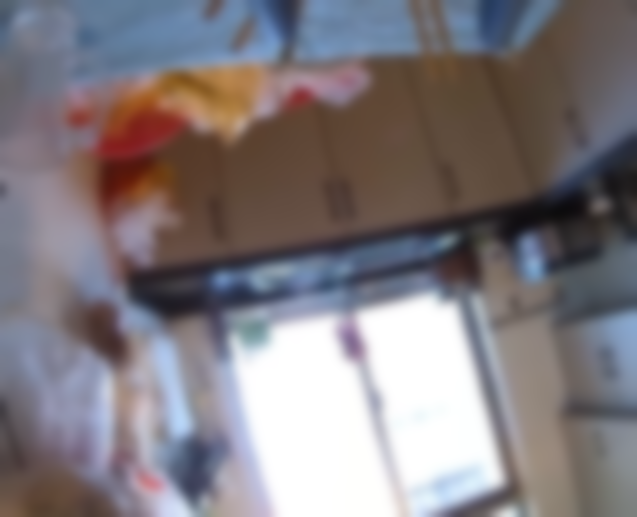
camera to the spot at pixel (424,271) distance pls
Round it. 7 ft
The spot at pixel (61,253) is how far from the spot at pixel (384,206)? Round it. 3 ft
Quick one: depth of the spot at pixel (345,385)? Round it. 7 ft
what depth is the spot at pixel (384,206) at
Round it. 5 ft
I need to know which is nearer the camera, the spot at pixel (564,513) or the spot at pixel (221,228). The spot at pixel (221,228)
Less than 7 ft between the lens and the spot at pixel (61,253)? Yes
